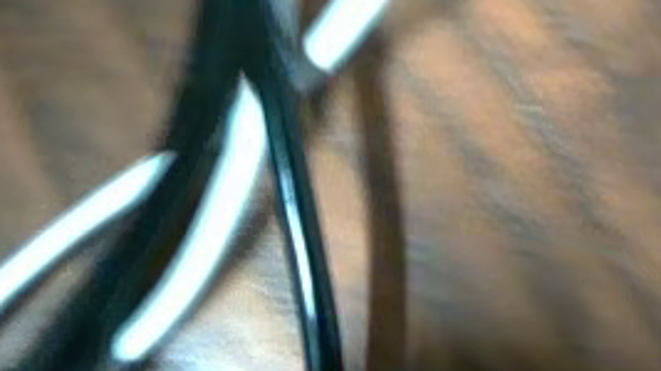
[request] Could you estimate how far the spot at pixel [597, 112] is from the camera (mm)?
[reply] ~101 millimetres
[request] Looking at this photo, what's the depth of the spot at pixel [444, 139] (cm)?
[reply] ~10.3 centimetres
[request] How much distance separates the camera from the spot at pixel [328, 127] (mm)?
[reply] ~104 millimetres
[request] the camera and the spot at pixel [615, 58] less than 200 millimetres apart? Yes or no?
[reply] yes
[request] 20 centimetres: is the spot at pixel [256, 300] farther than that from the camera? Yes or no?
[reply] no
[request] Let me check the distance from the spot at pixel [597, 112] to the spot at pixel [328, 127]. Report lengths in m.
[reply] ~0.035 metres
